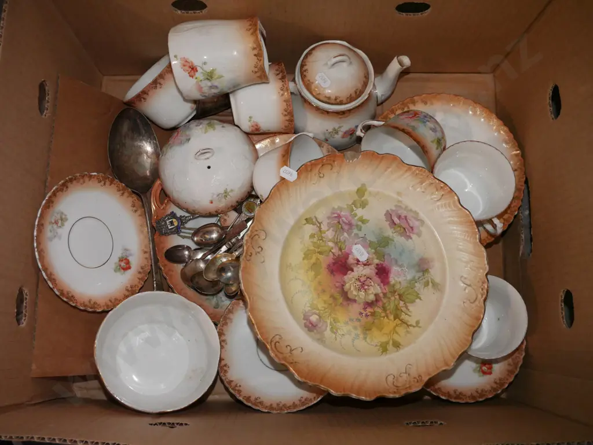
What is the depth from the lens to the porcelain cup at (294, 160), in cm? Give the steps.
Edges: (254, 191), (326, 143)
Physical size across the view ≈ 9.8 cm
Apparent size = √((326 - 254)² + (191 - 143)²) = 87 px
Focal length ≈ 580 px
Distance from the camera = focal length · physical size / apparent size = 580 · 9.8 / 87 = 65.3 cm
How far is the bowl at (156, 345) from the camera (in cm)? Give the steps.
Edges: (93, 352), (220, 352)
Physical size across the view ≈ 13.4 cm
Apparent size = 220 - 93 = 127 px
Distance from the camera = focal length · physical size / apparent size = 580 · 13.4 / 127 = 61.2 cm
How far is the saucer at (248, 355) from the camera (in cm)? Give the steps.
Edges: (225, 310), (311, 405)
Physical size across the view ≈ 13.9 cm
Apparent size = √((311 - 225)² + (405 - 310)²) = 128 px
Distance from the camera = focal length · physical size / apparent size = 580 · 13.9 / 128 = 63.0 cm
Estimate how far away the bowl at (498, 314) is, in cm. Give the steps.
Edges: (506, 281), (483, 359)
Physical size across the view ≈ 8.7 cm
Apparent size = √((506 - 483)² + (359 - 281)²) = 81 px
Distance from the camera = focal length · physical size / apparent size = 580 · 8.7 / 81 = 62.3 cm
